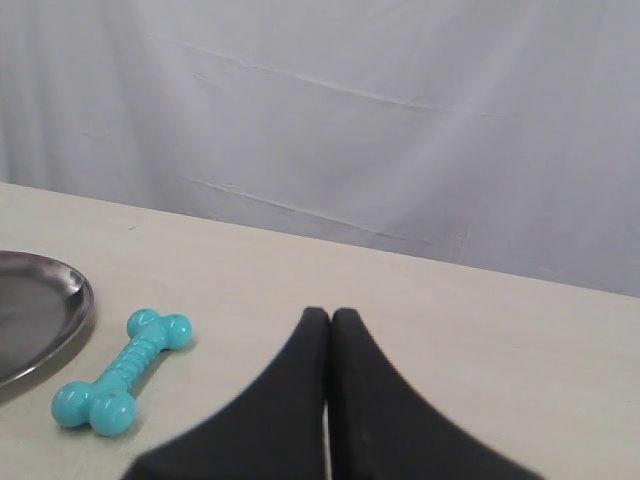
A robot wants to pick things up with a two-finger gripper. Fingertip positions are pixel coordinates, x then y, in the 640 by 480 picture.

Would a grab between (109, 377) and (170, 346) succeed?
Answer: No

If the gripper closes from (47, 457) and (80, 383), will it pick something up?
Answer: Yes

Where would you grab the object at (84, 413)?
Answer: [[95, 374], [153, 392]]

